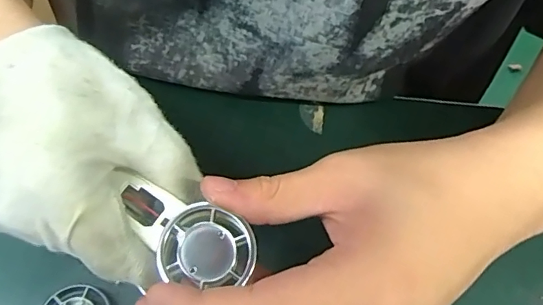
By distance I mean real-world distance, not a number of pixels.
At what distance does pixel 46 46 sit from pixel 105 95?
0.033 metres

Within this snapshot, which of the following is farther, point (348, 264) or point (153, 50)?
point (153, 50)

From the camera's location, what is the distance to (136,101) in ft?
0.654

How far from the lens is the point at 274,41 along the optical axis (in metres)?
0.273

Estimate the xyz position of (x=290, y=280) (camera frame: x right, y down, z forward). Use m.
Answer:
(0.006, 0.043, 0.167)

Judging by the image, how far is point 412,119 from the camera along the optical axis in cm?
33.5

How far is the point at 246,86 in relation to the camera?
0.304 m

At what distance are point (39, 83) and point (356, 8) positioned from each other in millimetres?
152

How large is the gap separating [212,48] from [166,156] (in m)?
0.111

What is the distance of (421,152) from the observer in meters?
0.201

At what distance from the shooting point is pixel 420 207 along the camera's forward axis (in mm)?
178

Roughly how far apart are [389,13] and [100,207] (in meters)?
0.167

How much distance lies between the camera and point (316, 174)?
201 millimetres

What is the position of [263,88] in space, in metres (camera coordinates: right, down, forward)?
(-0.006, -0.041, 0.304)

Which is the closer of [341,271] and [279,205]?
[341,271]

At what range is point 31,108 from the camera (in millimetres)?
175

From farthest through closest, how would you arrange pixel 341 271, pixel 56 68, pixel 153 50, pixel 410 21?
pixel 153 50 → pixel 410 21 → pixel 56 68 → pixel 341 271

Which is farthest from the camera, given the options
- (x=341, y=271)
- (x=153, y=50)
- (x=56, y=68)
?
(x=153, y=50)

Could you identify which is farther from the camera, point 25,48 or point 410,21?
point 410,21

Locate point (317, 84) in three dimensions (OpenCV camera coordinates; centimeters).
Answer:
(2.7, -4.2, 29.8)

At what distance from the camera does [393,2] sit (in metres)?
0.237

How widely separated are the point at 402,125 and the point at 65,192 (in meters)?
0.234
